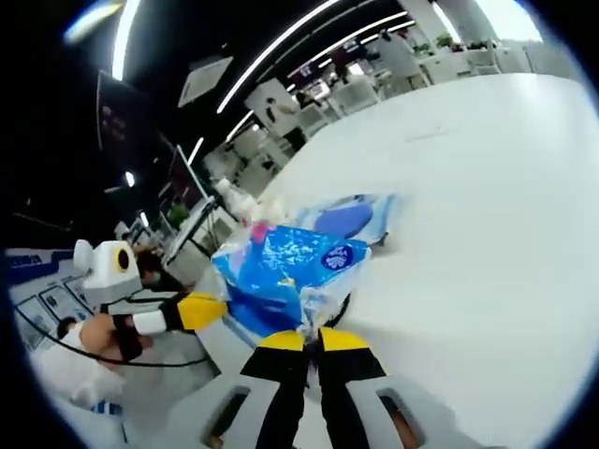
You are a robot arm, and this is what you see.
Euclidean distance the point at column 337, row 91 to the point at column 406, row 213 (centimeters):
259.5
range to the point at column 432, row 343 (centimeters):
12.8
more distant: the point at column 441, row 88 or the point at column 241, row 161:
point at column 241, row 161
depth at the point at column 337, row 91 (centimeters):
207.6
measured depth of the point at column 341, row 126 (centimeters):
86.1
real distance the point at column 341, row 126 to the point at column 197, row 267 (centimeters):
162.4
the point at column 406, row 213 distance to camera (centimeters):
25.2
